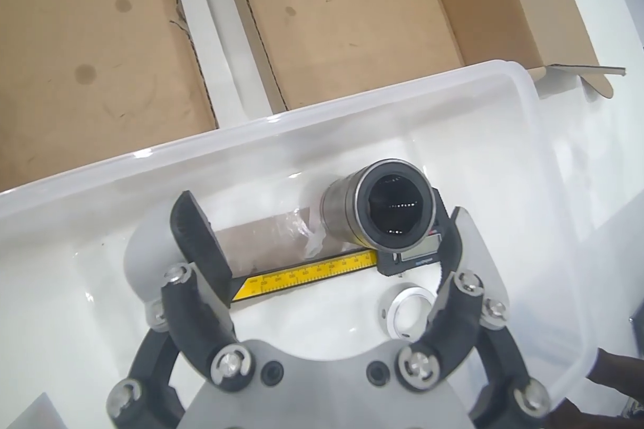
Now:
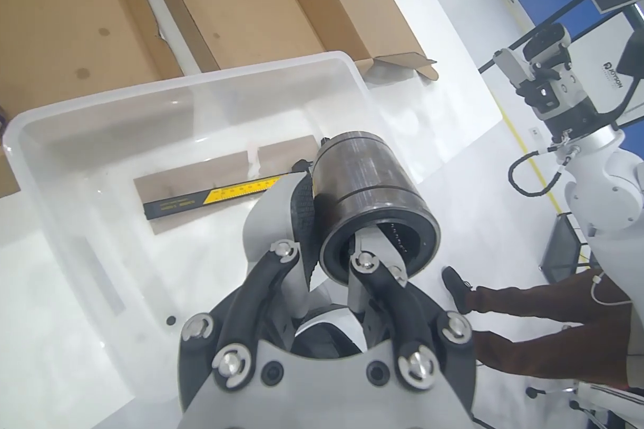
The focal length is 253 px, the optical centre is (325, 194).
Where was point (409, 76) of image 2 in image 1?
[570, 85]
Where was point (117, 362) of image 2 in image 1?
out of view
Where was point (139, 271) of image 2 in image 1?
hidden
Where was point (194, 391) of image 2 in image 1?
on the gripper
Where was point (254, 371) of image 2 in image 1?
on the gripper
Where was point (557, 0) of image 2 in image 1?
out of view
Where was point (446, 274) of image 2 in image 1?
hidden
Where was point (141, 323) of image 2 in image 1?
out of view
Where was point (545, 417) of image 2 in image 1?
out of view
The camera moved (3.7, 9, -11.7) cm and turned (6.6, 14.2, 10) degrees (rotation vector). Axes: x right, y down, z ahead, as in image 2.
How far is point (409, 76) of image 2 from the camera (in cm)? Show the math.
Match in image 1: (570, 85)
Lens distortion: too large to triangulate
Estimated depth ≈ 50.0 cm
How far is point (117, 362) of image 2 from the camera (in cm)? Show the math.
Match in image 1: out of view, so can't triangulate
Estimated depth ≈ 13.5 cm
